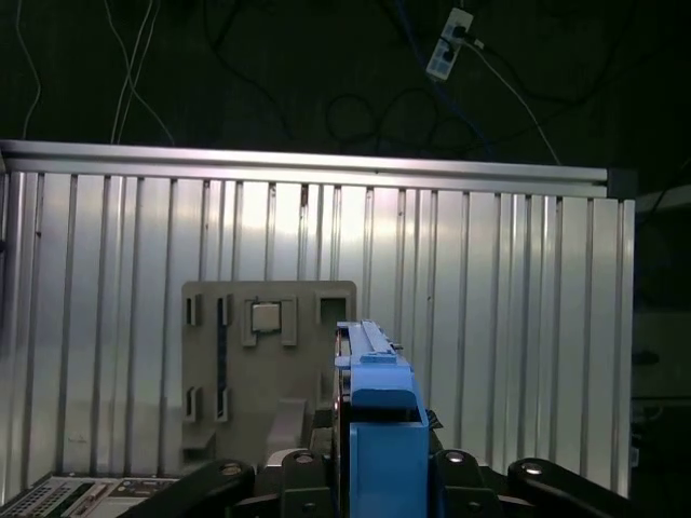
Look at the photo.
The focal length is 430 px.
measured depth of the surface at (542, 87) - 140.3 centimeters.
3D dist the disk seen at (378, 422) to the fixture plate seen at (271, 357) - 40.6 centimeters.
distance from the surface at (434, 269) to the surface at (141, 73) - 129.3 centimeters.
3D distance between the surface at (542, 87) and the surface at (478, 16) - 31.5 centimeters.
